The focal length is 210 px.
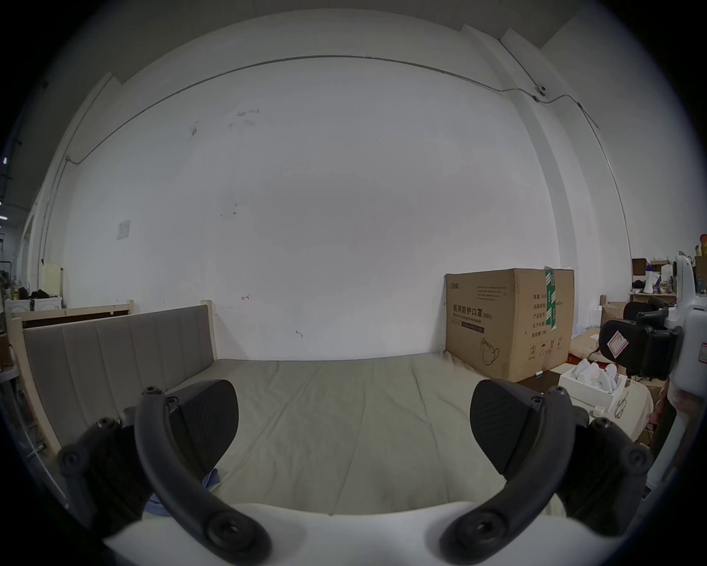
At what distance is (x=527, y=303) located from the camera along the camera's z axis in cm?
66.8

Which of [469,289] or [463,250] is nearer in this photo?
[469,289]

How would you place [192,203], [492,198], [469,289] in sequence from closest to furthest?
1. [469,289]
2. [192,203]
3. [492,198]

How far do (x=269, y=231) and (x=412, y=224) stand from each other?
891 mm

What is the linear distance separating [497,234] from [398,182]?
0.841m

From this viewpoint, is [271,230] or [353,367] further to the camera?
[271,230]

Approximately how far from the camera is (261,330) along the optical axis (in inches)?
46.41

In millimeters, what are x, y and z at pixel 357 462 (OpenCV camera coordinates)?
(10, 443, 398)

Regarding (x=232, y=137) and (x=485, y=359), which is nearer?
(x=485, y=359)

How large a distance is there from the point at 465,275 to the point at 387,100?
1514mm

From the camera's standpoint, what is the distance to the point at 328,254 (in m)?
1.220

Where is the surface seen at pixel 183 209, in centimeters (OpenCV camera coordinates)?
(-124.0, -54.5, 113.3)

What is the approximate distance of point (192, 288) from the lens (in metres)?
1.139

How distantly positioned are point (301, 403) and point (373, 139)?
1612mm

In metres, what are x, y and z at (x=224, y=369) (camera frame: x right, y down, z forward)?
(-0.722, 0.476, 0.962)

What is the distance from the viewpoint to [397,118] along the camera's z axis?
49.92 inches

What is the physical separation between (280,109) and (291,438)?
78.51 inches

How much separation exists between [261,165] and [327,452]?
1.560m

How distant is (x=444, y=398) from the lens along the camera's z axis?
2.207 feet

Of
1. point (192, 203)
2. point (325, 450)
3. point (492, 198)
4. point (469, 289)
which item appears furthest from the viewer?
point (492, 198)

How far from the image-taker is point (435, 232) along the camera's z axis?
4.180ft

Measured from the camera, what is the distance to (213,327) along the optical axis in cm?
115.0

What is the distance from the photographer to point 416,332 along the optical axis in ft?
4.130
